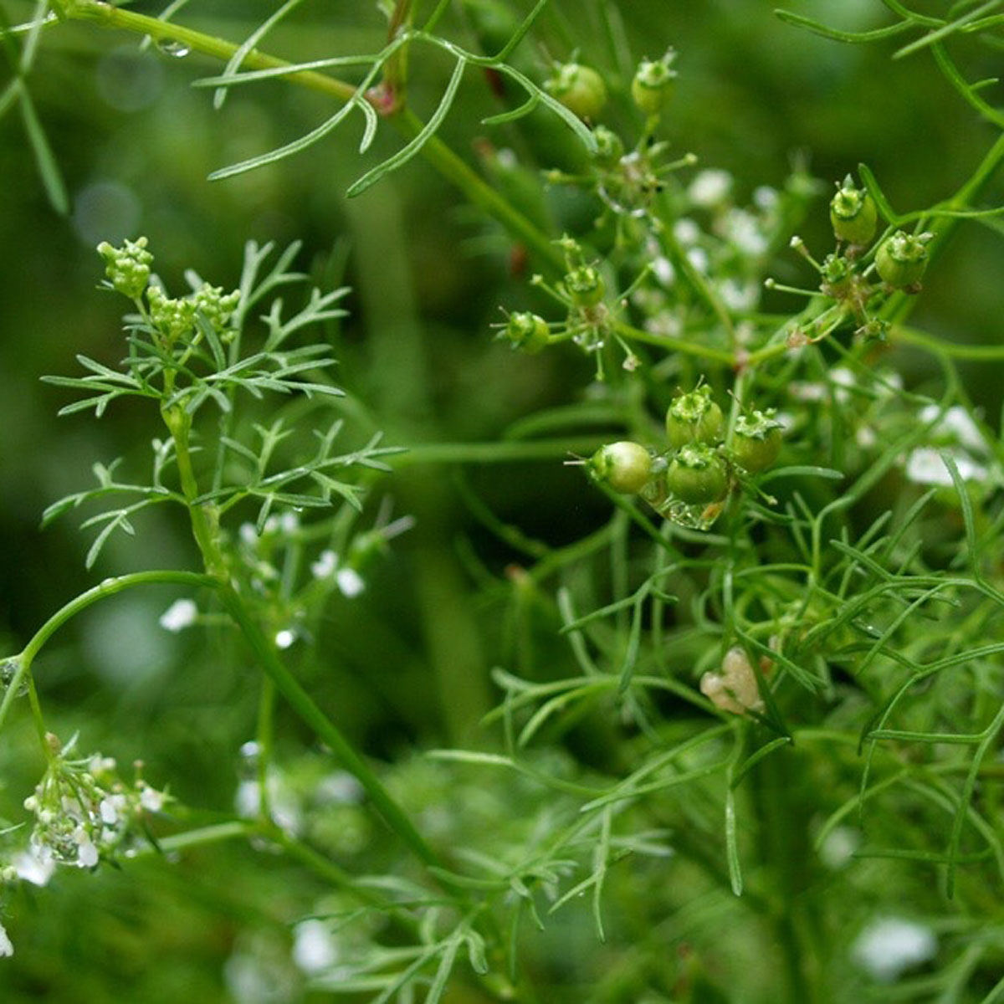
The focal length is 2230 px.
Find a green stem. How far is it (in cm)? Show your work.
Position in the image: (322, 726)
Opposite edges: (216, 583), (437, 864)
Apparent size = sqrt((437 - 216)^2 + (864 - 583)^2) = 357 px
True size: about 2.6 cm
Distance = focal length * true size / apparent size = 2230 * 2.6 / 357 = 16.2 cm
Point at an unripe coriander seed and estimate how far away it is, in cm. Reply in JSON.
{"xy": [852, 212], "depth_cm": 15.7}
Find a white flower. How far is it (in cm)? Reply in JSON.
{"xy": [893, 947], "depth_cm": 21.7}
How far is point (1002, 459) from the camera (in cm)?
19.5
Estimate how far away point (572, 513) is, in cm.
28.9
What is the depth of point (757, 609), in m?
0.18
